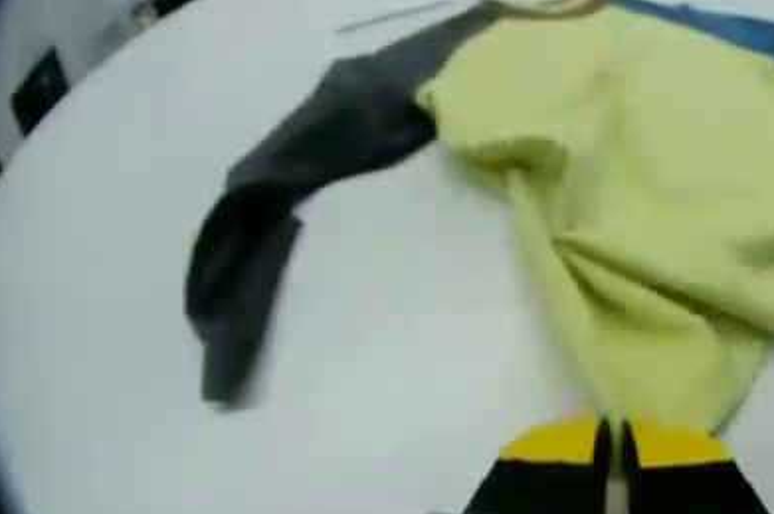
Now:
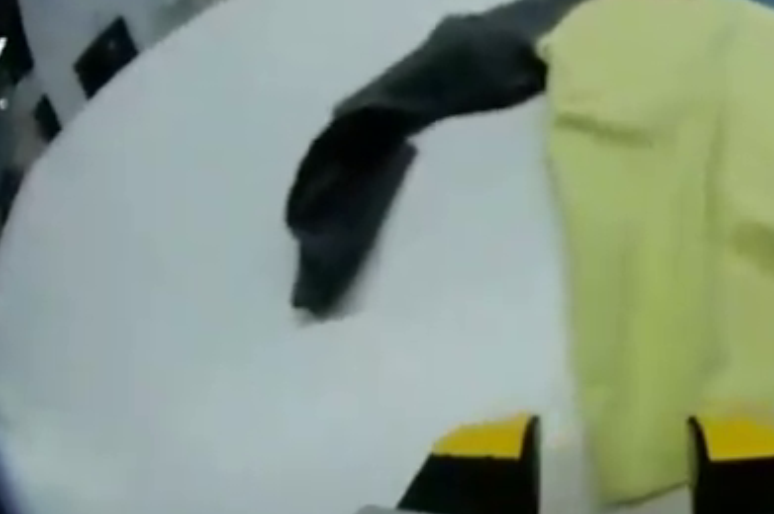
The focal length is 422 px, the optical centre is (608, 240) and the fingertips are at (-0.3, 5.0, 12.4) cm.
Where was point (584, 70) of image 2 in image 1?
[475, 112]
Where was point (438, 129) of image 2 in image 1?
[323, 196]
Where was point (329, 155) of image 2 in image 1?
[224, 233]
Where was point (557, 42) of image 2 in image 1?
[442, 87]
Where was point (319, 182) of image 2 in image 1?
[214, 265]
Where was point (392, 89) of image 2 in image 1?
[274, 158]
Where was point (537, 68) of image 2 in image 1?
[424, 116]
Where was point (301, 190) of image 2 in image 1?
[198, 276]
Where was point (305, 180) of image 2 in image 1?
[200, 265]
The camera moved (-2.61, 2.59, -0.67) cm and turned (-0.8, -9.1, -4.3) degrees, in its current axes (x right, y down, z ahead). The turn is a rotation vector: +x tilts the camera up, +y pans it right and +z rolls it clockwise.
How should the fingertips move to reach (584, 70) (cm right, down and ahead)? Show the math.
Same point in image 1: (475, 112)
Lens distortion: too large to triangulate
Estimated depth ≈ 24.8 cm
Right of the camera ≈ -1.5 cm
Down from the camera ≈ -10.7 cm
Offset = (right, down, depth) - fingertips = (-1.5, -10.7, 24.8) - (-0.3, 5.0, 12.4) = (-1.2, -15.7, 12.4) cm
Is that point where the fingertips would close? no
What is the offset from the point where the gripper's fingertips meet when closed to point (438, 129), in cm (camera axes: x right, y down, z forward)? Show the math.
Same point in image 1: (323, 196)
Lens distortion: noticeable, but triangulation still works here
Corrected for the turn = (323, 196) rotated by (0.8, 9.1, 4.3) degrees = (415, 177)
Disparity in y = 177 - 129 = 48 px
Pixels from centre = 177 - 240 = -63 px
Depth = (focal length * move down - pixels from centre * move ahead) / disparity = (422 * 2.59 - (-63) * (-0.67)) / 48 = (1092.98 - 42.21) / 48 = 1050.77 / 48 = 21.9 cm
Right of the camera ≈ -9.6 cm
Down from the camera ≈ -6.3 cm
Offset = (right, down, depth) - fingertips = (-9.6, -6.3, 21.9) - (-0.3, 5.0, 12.4) = (-9.3, -11.3, 9.5) cm
Is that point where the fingertips would close? no
